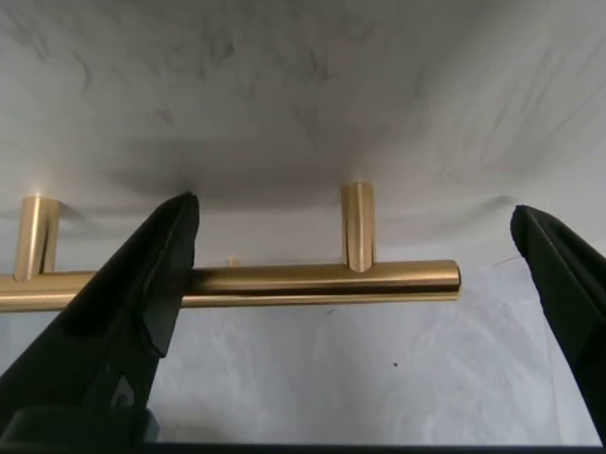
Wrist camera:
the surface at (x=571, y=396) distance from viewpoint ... 451 millimetres
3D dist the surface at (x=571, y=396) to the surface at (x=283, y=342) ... 340 millimetres
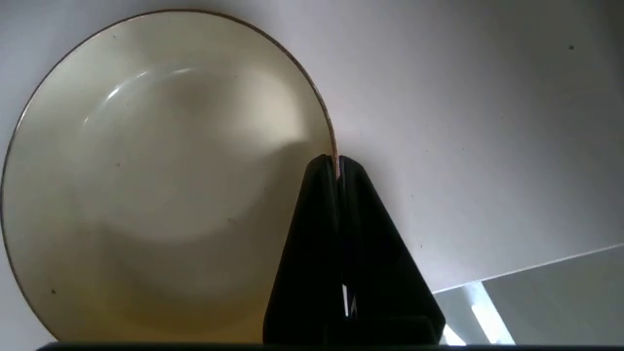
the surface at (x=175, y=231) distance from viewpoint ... 162 millimetres
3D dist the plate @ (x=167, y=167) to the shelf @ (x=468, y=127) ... 148 millimetres
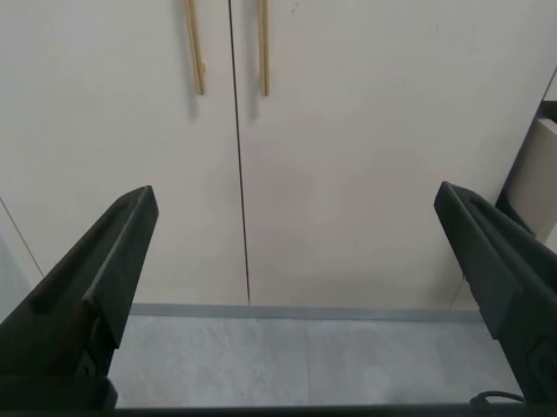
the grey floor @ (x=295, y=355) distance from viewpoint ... 779 millimetres
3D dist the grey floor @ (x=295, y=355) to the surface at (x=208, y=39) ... 620 millimetres
